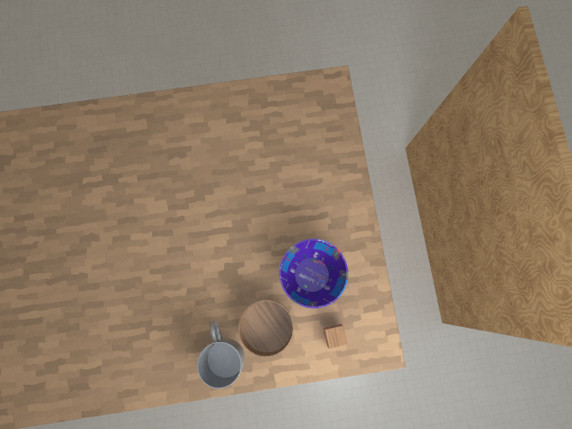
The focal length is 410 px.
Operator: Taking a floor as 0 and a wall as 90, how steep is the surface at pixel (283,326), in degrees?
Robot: 0
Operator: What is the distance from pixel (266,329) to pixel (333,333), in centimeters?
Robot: 14.1
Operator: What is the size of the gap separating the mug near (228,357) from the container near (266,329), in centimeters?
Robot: 1.0
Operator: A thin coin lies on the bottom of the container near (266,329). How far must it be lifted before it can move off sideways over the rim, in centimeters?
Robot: 5.1
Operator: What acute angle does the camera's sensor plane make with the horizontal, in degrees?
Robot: 11
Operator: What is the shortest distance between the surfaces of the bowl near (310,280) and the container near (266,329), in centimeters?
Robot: 2.3
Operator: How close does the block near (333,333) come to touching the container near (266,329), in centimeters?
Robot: 6.2
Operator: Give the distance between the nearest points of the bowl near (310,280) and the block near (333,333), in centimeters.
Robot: 5.2
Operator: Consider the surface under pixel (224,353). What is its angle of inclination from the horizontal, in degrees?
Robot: 0
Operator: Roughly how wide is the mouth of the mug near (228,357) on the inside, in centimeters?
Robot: 7.9
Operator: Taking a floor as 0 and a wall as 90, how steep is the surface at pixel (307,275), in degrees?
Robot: 0
